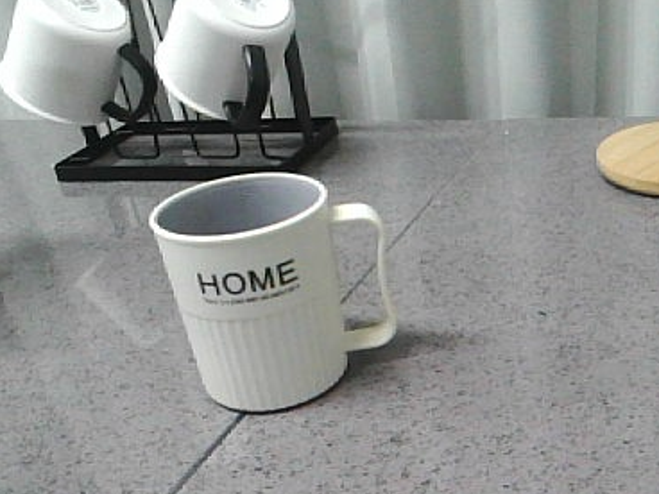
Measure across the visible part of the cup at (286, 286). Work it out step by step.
Real span ≈ 11.4 cm
Endpoints: (249, 175), (321, 390)
Span in pixels = sqrt((321 - 249)^2 + (390 - 175)^2) = 227 px
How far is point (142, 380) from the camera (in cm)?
47.6
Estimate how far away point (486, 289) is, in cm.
52.5
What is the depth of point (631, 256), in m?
0.539
